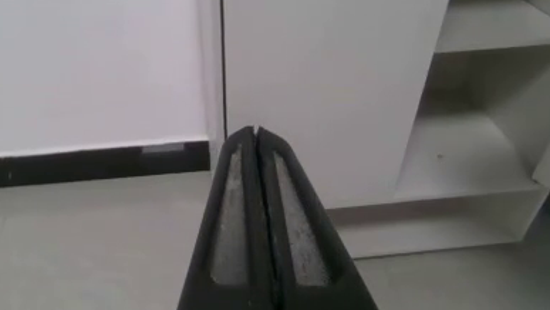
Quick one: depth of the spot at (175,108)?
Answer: Roughly 69.2 centimetres.
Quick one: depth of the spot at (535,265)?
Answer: Roughly 68.9 centimetres.
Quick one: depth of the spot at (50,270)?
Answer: Roughly 60.3 centimetres.
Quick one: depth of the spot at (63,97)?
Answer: Roughly 64.0 centimetres.
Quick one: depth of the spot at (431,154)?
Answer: Roughly 66.1 centimetres.
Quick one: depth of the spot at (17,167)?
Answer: Roughly 67.6 centimetres.
